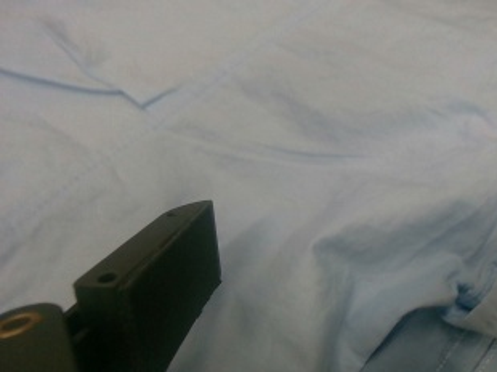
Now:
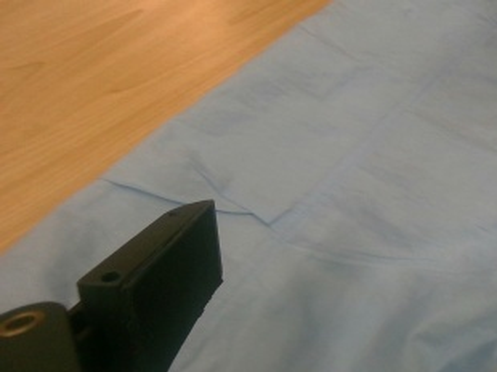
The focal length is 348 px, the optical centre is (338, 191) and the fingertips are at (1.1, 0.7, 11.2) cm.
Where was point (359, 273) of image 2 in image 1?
[264, 172]
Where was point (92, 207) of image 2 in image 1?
out of view
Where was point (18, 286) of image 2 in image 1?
out of view
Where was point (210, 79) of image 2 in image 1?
out of view
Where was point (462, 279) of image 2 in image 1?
[403, 176]
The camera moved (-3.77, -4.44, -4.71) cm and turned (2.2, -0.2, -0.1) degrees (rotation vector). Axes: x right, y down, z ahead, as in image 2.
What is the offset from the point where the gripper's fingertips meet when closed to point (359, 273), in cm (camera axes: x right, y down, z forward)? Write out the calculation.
In image 1: (264, 172)
Lens distortion: small
Without the rotation = (264, 172) rotated by (-2.2, 0.2, 0.1) degrees = (265, 185)
Parallax in x = 265 - 359 = -94 px
Pixels from centre = 265 - 338 = -73 px
Depth = (focal length * move right - pixels from centre * move ahead) / parallax = (348 * (-3.77) - (-73) * (-4.71)) / (-94) = (-1311.96 - 343.83) / (-94) = -1655.79 / (-94) = 17.6 cm
Right of the camera = (x - centre x) * depth / focal length = (359 - 338) * 17.6 / 348 = 1.1 cm
Down from the camera = (y - centre y) * depth / focal length = (273 - 191) * 17.6 / 348 = 4.1 cm
Offset = (right, down, depth) - fingertips = (1.1, 4.1, 17.6) - (1.1, 0.7, 11.2) = (0.0, 3.4, 6.4) cm
Between the fingers? no
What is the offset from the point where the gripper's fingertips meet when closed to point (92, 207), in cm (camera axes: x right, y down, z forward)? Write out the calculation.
In image 1: out of view, so can't triangulate
Depth ≈ 16.4 cm
Right of the camera ≈ -11.8 cm
Down from the camera ≈ 0.8 cm
Offset = (right, down, depth) - fingertips = (-11.8, 0.8, 16.4) - (1.1, 0.7, 11.2) = (-12.9, 0.1, 5.2) cm
Between the fingers? no
